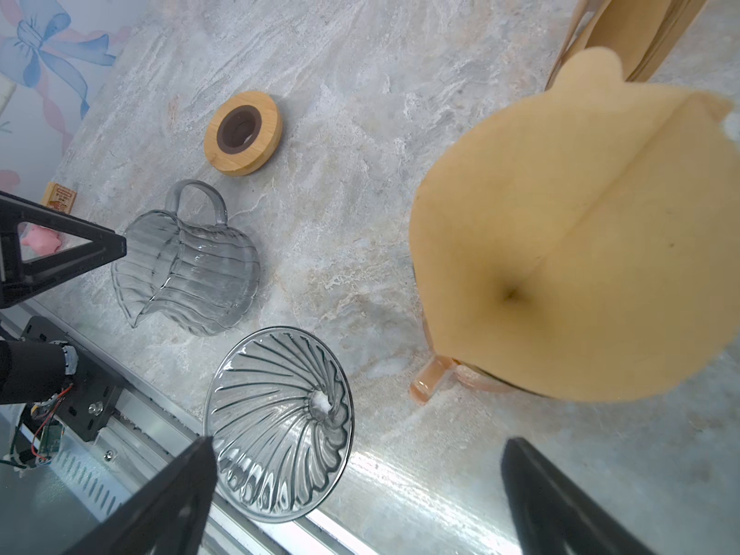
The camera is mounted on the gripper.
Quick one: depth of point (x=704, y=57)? 0.261m.
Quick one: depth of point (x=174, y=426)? 0.315m.
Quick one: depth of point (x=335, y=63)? 0.374m.
